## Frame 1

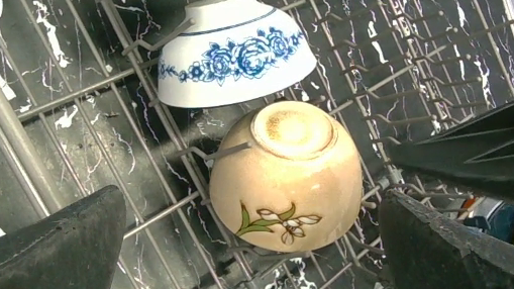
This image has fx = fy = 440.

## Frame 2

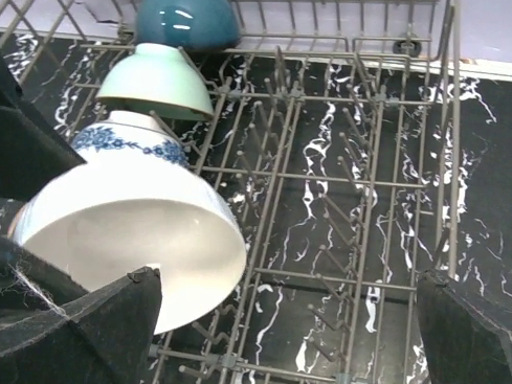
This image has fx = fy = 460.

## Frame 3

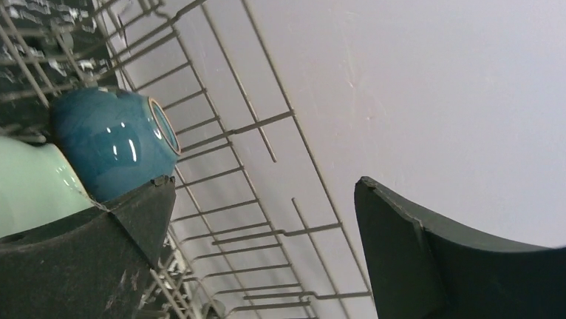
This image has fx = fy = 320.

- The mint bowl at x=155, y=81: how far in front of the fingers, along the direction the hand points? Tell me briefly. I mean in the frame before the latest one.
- The mint bowl at x=155, y=81: 12.3in.
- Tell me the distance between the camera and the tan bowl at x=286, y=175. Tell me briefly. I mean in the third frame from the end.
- I'd say 10.9in.
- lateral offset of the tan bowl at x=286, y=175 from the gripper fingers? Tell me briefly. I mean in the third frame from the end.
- Something like 0.8in to the right.
